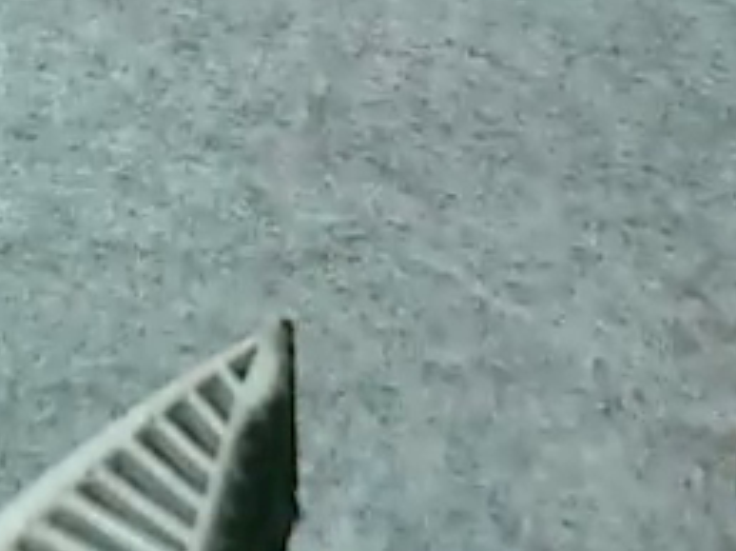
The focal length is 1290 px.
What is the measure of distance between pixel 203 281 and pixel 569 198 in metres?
0.08

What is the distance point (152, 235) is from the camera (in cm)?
24.9

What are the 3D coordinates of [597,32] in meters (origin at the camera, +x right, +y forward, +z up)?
(0.054, 0.298, 0.057)

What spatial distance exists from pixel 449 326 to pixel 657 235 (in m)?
0.05

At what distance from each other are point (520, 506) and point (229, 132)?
0.09 metres

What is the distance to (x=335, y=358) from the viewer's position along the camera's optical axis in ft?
0.79

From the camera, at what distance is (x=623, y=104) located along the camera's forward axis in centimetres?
28.7

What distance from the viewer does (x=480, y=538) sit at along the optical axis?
228 mm

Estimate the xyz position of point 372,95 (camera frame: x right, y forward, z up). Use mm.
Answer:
(1, 272, 38)

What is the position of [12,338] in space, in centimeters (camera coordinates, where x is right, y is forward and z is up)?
(-6.4, 23.8, -1.1)

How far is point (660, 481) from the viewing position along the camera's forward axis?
238 mm

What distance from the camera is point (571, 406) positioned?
0.24m

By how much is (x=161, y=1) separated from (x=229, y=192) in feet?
0.17

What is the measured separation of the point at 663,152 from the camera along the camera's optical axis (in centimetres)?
28.1

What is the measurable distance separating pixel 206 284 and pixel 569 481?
76mm

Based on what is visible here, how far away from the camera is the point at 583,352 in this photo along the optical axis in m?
0.25

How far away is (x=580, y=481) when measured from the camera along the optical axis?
23.5 centimetres

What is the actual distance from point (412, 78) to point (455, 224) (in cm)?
3.8
